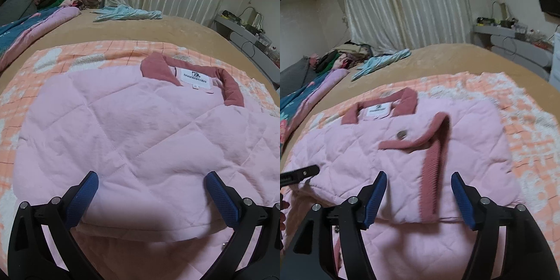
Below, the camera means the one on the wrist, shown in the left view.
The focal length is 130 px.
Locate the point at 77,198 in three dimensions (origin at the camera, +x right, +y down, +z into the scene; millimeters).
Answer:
(-41, 37, 73)

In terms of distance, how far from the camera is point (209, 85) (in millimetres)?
241

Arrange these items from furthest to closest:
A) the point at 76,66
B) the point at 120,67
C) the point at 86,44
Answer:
the point at 86,44 > the point at 76,66 > the point at 120,67

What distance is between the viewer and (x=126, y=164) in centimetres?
10.3

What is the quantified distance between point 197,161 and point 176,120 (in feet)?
0.144

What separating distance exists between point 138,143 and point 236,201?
3.40 inches

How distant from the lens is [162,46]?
324 mm

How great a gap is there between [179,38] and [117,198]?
0.613 meters

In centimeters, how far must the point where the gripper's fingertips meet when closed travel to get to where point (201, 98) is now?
10.1

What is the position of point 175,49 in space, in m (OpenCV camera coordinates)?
(0.100, -0.271, 0.318)

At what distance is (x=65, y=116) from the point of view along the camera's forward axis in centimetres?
11.8

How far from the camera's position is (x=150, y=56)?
237mm

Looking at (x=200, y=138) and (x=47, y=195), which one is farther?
(x=200, y=138)

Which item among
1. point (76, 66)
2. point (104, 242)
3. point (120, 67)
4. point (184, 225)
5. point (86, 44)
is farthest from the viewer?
point (86, 44)

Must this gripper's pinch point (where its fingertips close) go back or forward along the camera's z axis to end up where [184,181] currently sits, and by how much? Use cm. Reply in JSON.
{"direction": "back", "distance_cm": 3.5}

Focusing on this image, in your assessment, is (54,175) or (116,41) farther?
(116,41)

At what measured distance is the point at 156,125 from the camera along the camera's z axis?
117 mm

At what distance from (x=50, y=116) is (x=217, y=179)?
0.166m

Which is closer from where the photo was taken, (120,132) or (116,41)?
(120,132)

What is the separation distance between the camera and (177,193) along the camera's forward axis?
9.2 cm

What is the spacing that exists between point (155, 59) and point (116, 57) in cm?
11.1

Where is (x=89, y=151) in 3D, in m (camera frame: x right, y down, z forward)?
(-0.043, 0.010, 0.106)

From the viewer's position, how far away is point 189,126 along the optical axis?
0.390 ft

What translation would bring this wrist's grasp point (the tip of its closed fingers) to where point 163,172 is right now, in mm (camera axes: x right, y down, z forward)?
(6, -7, -32)

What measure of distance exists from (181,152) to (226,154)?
4.8cm

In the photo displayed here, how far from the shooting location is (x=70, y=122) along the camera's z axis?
11.6 centimetres

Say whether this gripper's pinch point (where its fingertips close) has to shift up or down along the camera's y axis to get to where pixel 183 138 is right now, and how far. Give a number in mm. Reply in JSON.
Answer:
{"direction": "up", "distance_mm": 33}
